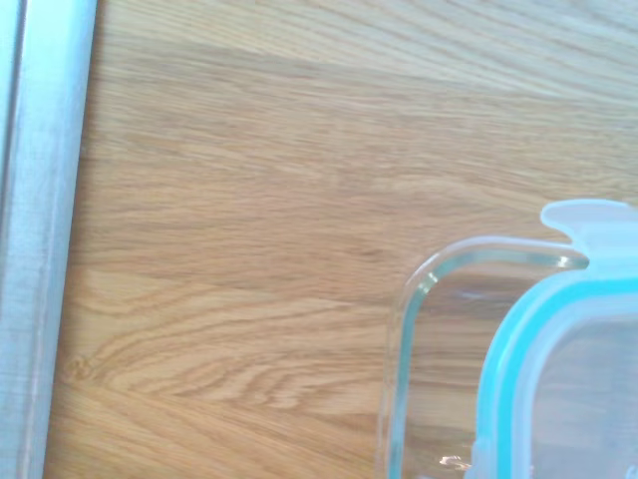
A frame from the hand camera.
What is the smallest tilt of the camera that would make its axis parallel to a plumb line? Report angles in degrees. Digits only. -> 3
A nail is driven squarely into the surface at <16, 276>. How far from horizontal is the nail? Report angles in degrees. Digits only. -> 85
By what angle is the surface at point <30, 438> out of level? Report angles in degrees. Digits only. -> 22
